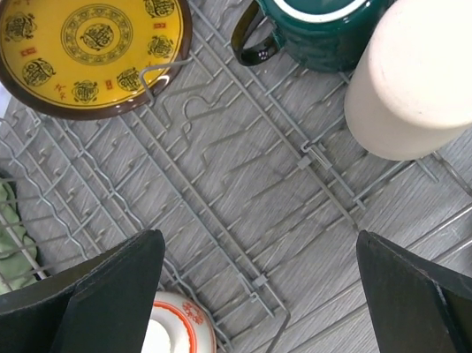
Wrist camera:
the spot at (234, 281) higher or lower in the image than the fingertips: lower
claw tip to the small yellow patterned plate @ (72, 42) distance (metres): 0.229
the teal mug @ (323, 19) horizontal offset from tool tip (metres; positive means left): -0.037
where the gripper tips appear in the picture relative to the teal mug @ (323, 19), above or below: below
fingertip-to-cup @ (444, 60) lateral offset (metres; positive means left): -0.075
